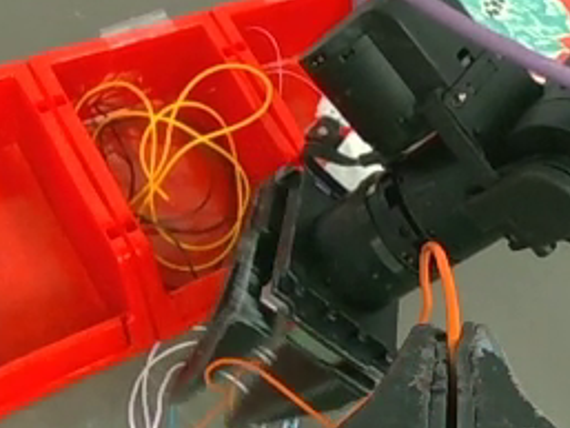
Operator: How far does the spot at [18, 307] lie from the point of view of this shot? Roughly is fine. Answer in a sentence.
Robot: It's roughly 22 in from the lens.
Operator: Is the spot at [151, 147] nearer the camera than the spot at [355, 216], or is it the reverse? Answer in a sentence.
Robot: The closer one is the spot at [355, 216].
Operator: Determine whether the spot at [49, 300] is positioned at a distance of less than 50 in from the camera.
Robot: Yes.
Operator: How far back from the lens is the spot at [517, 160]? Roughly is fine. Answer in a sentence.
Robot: It's about 12 in away.
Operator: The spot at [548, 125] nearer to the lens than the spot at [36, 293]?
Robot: Yes.
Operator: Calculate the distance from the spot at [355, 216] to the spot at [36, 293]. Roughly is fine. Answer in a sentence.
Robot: The distance is about 10 in.
